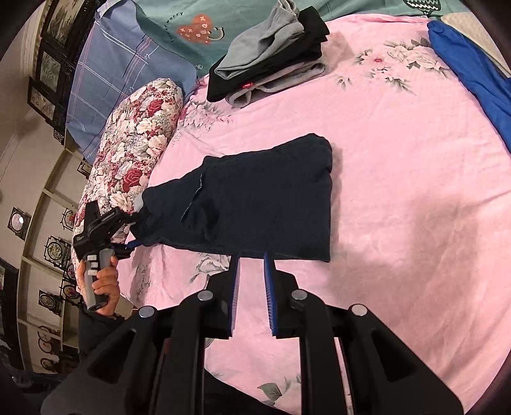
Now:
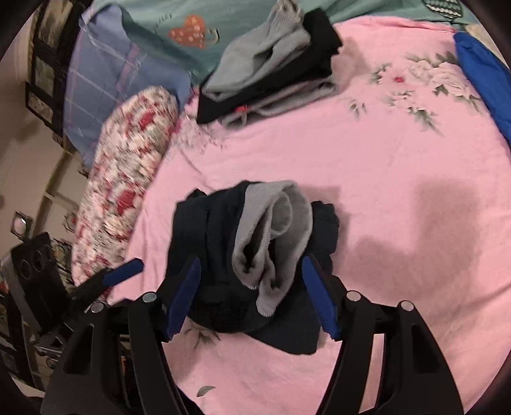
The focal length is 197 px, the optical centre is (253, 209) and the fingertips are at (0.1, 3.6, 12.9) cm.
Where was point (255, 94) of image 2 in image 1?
[260, 71]
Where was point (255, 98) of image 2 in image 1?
[259, 75]
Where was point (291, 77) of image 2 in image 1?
[289, 57]
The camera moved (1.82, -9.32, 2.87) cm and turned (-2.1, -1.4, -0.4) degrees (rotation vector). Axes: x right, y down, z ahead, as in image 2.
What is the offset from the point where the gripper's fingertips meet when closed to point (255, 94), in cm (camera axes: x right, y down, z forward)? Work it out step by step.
Same point in image 1: (260, 71)
Lens distortion: too large to triangulate
Depth by eye ≈ 27.4 cm
Right of the camera ≈ 0.4 cm
Down from the camera ≈ -18.2 cm
From the fingertips = (right, down, depth) - fingertips = (0.4, -18.2, 27.4) - (0.1, 3.6, 12.9) = (0.3, -21.8, 14.5) cm
Would the fingertips close on that exact spot? no
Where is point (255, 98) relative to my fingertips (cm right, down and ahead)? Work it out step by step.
Same point in image 1: (259, 75)
Lens distortion: too large to triangulate
Depth by eye ≈ 28.6 cm
Right of the camera ≈ 0.3 cm
Down from the camera ≈ -18.2 cm
From the fingertips = (right, down, depth) - fingertips = (0.3, -18.2, 28.6) - (0.1, 3.6, 12.9) = (0.2, -21.8, 15.7) cm
Would the fingertips close on that exact spot? no
